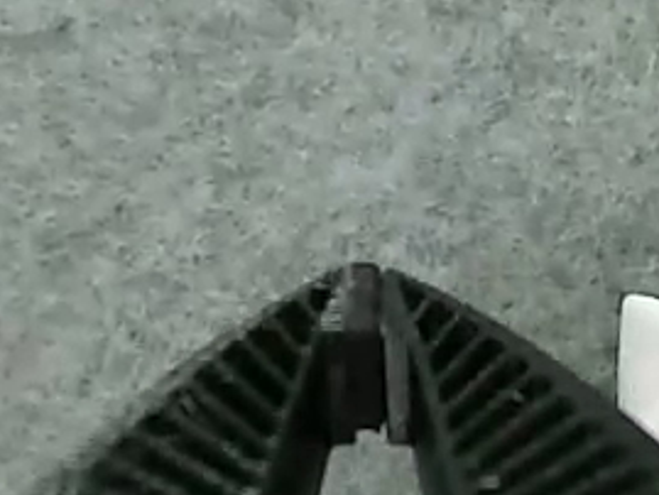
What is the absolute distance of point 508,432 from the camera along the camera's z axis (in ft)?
0.328

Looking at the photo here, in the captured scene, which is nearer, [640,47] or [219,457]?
[219,457]

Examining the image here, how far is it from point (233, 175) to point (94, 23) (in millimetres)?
29

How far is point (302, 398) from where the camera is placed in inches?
4.38

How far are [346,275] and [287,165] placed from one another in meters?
0.032

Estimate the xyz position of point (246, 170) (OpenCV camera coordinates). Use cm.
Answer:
(-1.2, -1.1, 15.8)

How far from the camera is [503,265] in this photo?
6.21 inches

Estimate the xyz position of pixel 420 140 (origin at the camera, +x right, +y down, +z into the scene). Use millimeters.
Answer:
(13, -15, 158)

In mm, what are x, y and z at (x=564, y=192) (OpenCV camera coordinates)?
(34, -8, 158)

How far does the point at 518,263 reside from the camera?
158 millimetres

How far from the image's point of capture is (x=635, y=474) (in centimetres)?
9.3

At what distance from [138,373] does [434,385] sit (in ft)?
0.201

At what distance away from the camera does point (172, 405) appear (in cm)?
10.6

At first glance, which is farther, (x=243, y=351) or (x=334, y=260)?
(x=334, y=260)

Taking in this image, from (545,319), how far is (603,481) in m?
0.066

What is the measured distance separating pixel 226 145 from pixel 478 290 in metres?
0.041

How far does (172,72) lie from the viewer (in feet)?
0.518

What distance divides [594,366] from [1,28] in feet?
0.313

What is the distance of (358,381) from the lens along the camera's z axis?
121 millimetres

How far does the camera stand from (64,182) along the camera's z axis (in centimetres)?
15.8

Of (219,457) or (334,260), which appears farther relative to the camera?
(334,260)
